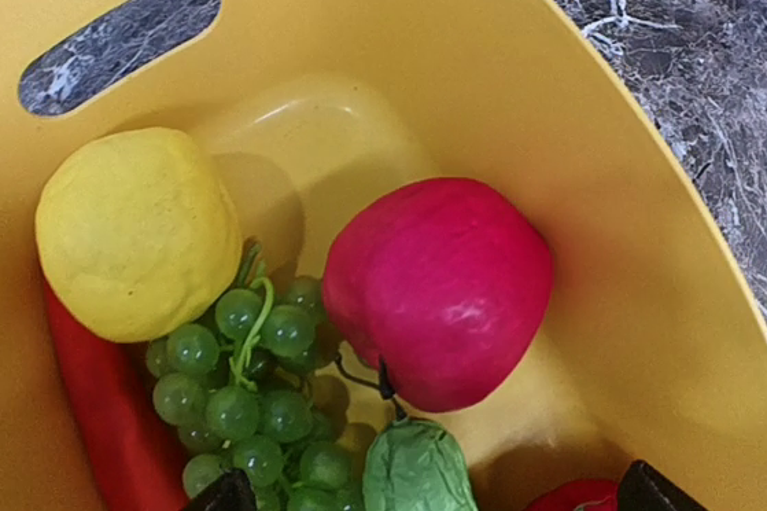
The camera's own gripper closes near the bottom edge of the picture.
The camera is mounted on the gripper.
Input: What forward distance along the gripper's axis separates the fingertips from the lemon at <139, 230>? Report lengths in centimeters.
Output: 5.2 centimetres
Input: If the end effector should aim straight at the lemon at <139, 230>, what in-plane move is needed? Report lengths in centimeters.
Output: 8.9 centimetres to the left / 4.1 centimetres up
